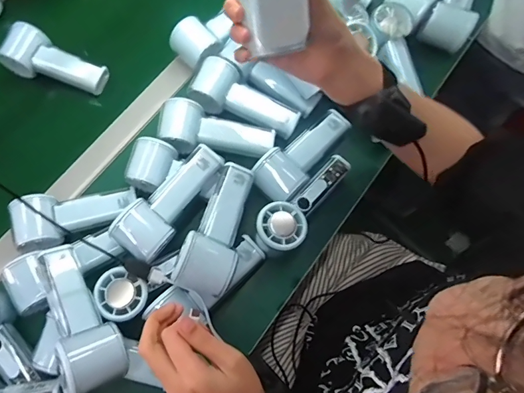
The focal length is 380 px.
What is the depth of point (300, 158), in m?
0.466
